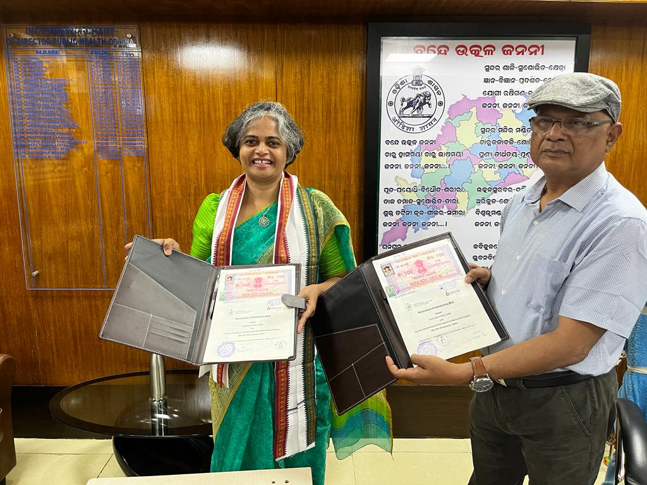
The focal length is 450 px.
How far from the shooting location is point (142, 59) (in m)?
2.41

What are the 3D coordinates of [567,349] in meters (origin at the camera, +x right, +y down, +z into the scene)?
(0.58, 0.26, 1.07)

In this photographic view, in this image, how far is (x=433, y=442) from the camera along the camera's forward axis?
2590 millimetres

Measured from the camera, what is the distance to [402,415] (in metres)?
2.71

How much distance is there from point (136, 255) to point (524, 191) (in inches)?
47.9

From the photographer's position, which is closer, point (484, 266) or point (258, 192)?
point (258, 192)

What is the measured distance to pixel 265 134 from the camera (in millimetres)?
1549

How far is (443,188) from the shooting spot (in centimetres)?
253

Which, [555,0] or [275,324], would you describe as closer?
[275,324]

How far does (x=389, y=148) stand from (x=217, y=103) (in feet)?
3.22

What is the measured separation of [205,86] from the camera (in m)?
2.44

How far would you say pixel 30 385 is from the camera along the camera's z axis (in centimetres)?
269

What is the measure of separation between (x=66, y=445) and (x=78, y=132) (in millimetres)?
1785

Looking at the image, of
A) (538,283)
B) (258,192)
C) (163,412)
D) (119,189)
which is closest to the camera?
(538,283)

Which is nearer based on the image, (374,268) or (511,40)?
(374,268)

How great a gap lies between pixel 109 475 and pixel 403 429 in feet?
5.29

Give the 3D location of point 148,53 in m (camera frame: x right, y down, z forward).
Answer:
(-0.95, -1.02, 2.41)

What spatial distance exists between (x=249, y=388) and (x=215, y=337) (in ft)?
1.14

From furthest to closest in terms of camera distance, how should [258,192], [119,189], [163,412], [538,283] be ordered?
1. [119,189]
2. [163,412]
3. [258,192]
4. [538,283]

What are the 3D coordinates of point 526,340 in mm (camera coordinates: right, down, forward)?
(517, 251, 1137)

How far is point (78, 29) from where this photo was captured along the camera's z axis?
238cm

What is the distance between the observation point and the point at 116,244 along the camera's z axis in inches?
102

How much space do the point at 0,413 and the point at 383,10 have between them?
271cm
